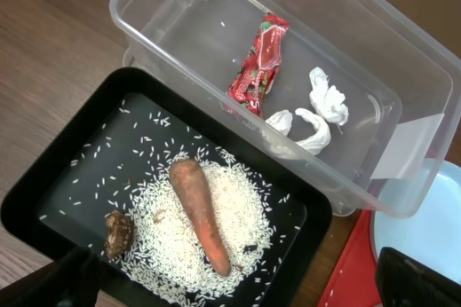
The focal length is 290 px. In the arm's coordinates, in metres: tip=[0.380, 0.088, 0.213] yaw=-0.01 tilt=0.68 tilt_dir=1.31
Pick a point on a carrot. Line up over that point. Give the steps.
Carrot: pixel (198, 213)
Where the gripper would land: (195, 232)
Offset right in the picture ≈ 0.002 m
Offset up in the picture ≈ 0.019 m
Picture right, in the arm's axes = (cos(yaw), sin(yaw)) = (cos(-0.01), sin(-0.01)) = (1.000, -0.010)
Picture up, in the arm's axes = (-sin(yaw), cos(yaw)) = (0.010, 1.000)
Move = offset right × picture right + offset up × picture up = 0.002 × (1.000, -0.010) + 0.019 × (0.010, 1.000) = (0.002, 0.019) m
Goal = tip + move = (0.380, 0.088) + (0.002, 0.019) = (0.382, 0.107) m
Distance to move = √(0.002² + 0.019²) = 0.019 m
Lined up before moving (within 0.02 m)? 0.019 < 0.02, so yes
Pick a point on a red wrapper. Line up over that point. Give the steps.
Red wrapper: pixel (258, 62)
Where the gripper would land: (195, 232)
Offset right in the picture ≈ 0.065 m
Offset up in the picture ≈ 0.194 m
Picture right, in the arm's axes = (cos(yaw), sin(yaw)) = (cos(-0.01), sin(-0.01)) = (1.000, -0.010)
Picture up, in the arm's axes = (-sin(yaw), cos(yaw)) = (0.010, 1.000)
Move = offset right × picture right + offset up × picture up = 0.065 × (1.000, -0.010) + 0.194 × (0.010, 1.000) = (0.067, 0.193) m
Goal = tip + move = (0.380, 0.088) + (0.067, 0.193) = (0.447, 0.281) m
Distance to move = √(0.067² + 0.193²) = 0.204 m
Lined up before moving (within 0.02 m)? 0.204 ≥ 0.02, so no
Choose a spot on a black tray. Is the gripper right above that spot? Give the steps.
Black tray: pixel (43, 177)
Where the gripper would land: (195, 232)
Offset right in the picture ≈ -0.148 m
Offset up in the picture ≈ 0.050 m
Picture right, in the arm's axes = (cos(yaw), sin(yaw)) = (cos(-0.01), sin(-0.01)) = (1.000, -0.010)
Picture up, in the arm's axes = (-sin(yaw), cos(yaw)) = (0.010, 1.000)
Move = offset right × picture right + offset up × picture up = -0.148 × (1.000, -0.010) + 0.050 × (0.010, 1.000) = (-0.147, 0.051) m
Goal = tip + move = (0.380, 0.088) + (-0.147, 0.051) = (0.233, 0.139) m
Distance to move = √((-0.147)² + 0.051²) = 0.156 m
Lined up (within 0.02 m)? 0.156 ≥ 0.02, so no
